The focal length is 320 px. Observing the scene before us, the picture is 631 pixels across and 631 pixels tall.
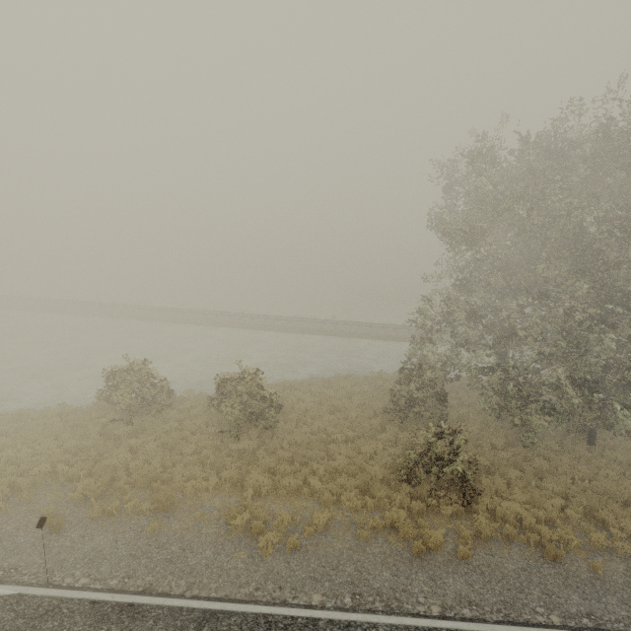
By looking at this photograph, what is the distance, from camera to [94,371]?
2194 centimetres

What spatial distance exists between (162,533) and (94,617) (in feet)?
7.91

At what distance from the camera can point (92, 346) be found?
89.2 ft

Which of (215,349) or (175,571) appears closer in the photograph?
(175,571)

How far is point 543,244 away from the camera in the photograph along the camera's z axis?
557 inches

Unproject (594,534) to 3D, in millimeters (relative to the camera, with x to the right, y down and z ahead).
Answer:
(8787, 6921, 9953)

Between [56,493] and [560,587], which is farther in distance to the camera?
[56,493]

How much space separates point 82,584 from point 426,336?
53.9 feet

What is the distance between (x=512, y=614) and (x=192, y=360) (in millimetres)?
23156

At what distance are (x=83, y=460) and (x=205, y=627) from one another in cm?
846

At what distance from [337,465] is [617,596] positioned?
339 inches

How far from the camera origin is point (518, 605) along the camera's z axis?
8.10 metres

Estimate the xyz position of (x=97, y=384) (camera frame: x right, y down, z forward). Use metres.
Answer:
(-13.83, 4.34, 19.98)

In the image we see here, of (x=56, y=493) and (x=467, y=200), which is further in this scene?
(x=467, y=200)

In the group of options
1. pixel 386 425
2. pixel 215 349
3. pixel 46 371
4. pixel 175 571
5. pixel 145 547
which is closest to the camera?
pixel 175 571

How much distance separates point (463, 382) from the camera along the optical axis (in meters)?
22.2

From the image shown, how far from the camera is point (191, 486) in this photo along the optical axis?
35.9 feet

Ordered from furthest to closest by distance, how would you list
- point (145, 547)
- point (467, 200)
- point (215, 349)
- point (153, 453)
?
point (215, 349), point (467, 200), point (153, 453), point (145, 547)

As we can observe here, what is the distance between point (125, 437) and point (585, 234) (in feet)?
69.4

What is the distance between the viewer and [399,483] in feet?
40.2

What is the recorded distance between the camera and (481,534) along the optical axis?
994cm

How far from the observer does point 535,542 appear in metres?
9.94

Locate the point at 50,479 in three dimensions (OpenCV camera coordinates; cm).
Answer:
(-939, 583, 1120)
